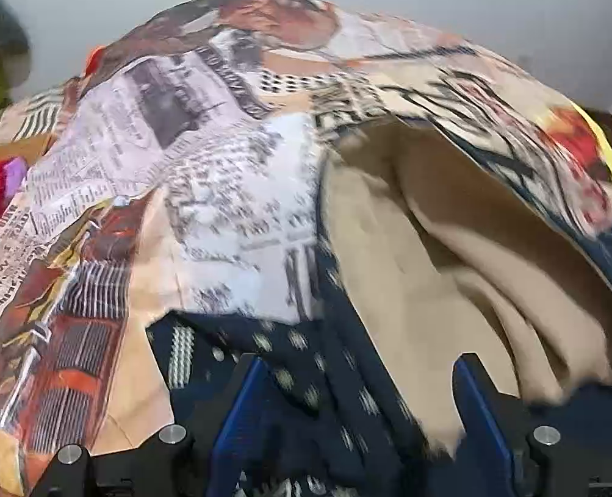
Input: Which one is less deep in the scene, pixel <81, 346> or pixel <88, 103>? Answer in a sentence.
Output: In the comparison between pixel <81, 346> and pixel <88, 103>, the closer to the camera is pixel <81, 346>.
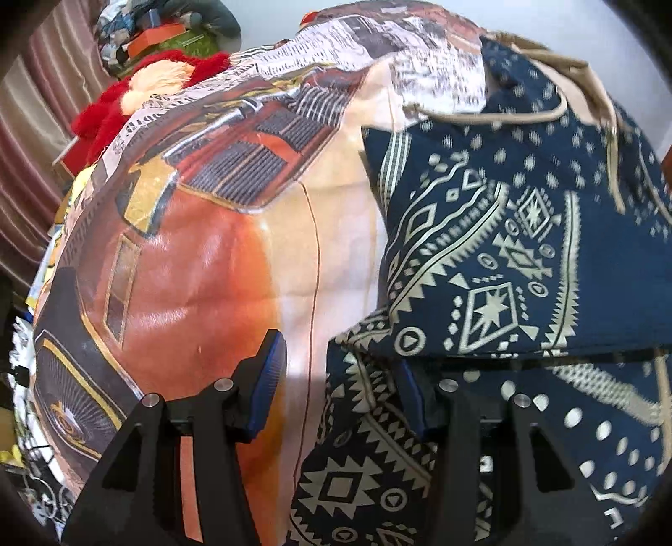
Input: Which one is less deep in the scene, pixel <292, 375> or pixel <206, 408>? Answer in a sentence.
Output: In the comparison between pixel <292, 375> and pixel <206, 408>, the closer to the camera is pixel <206, 408>.
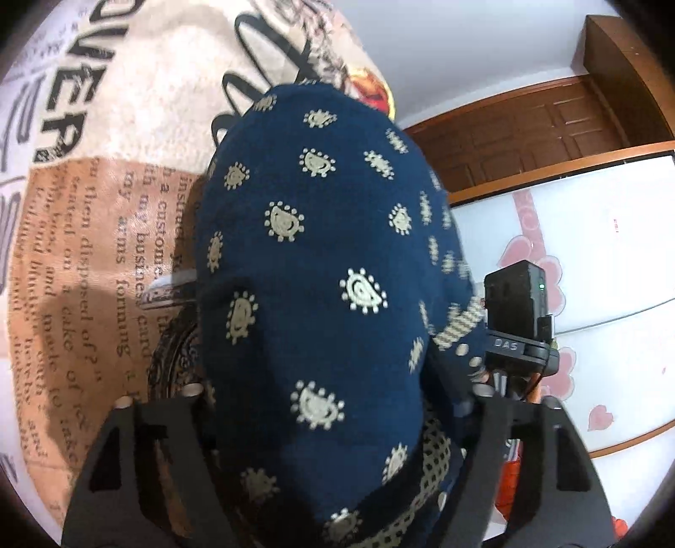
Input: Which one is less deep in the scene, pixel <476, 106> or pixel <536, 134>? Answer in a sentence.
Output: In the comparison between pixel <476, 106> and pixel <536, 134>, the closer to the camera is pixel <536, 134>.
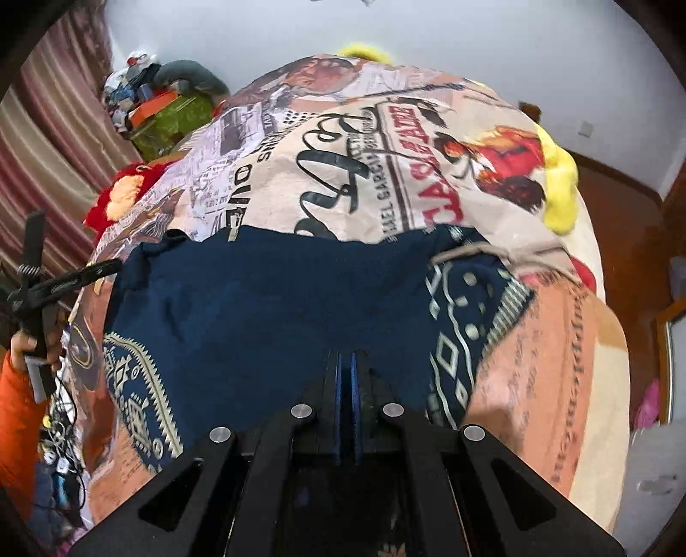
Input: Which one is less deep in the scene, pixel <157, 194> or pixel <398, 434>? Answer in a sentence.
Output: In the comparison between pixel <157, 194> and pixel <398, 434>, the closer to the camera is pixel <398, 434>.
